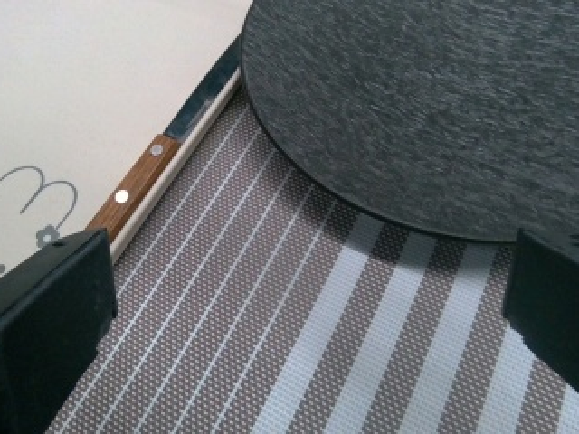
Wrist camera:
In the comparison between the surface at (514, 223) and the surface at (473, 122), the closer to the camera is the surface at (514, 223).
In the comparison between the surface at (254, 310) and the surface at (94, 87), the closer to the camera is the surface at (254, 310).
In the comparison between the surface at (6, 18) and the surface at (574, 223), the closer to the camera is the surface at (574, 223).
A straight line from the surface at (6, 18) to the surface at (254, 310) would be 251 millimetres long.
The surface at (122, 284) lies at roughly 168 millimetres from the camera.
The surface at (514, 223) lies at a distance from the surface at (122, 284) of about 162 millimetres.
